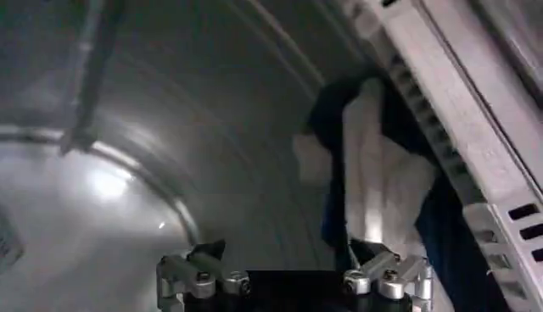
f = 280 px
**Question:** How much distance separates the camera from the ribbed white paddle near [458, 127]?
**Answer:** That's 16.5 centimetres.

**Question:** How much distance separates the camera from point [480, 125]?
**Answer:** That's 16.2 centimetres.

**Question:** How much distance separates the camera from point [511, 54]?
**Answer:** That's 15.6 centimetres.

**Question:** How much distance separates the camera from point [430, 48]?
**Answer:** That's 16.8 centimetres.

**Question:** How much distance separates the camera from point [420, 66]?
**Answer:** That's 17.0 centimetres.

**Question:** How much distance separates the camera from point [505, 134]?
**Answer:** That's 15.8 centimetres.

